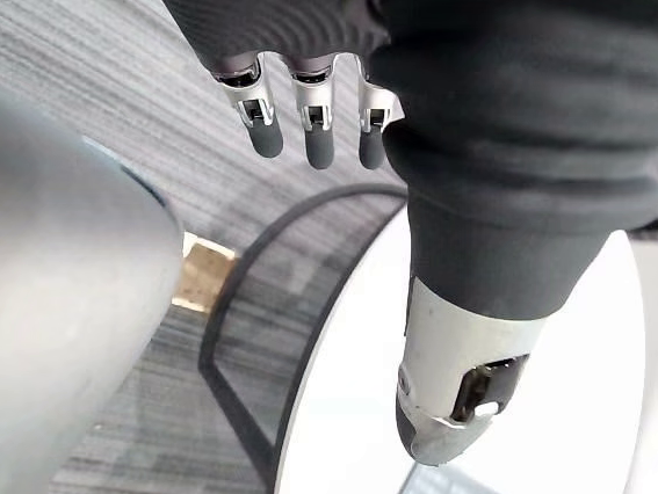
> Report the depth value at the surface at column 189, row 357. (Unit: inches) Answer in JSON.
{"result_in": 23.6}
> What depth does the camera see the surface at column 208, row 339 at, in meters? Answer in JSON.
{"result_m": 0.612}
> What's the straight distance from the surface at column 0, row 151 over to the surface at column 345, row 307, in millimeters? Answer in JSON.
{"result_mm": 269}
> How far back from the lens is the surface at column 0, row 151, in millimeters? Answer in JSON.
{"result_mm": 90}
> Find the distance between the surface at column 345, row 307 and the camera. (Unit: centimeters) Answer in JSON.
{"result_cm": 32.9}
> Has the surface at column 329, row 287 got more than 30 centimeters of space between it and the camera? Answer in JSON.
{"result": true}
